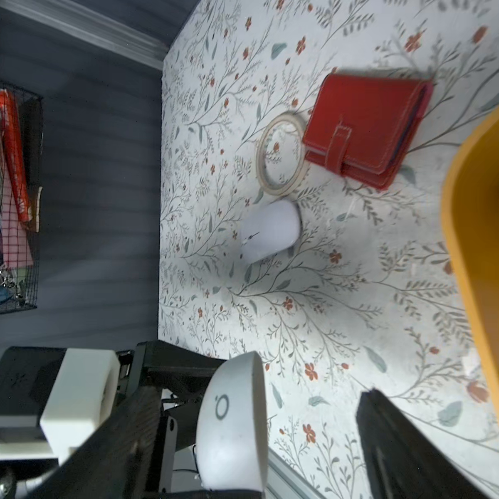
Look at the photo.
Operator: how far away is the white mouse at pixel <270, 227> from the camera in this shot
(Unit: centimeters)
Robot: I'd say 33 centimeters.
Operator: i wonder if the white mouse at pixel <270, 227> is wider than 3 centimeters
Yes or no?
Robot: Yes
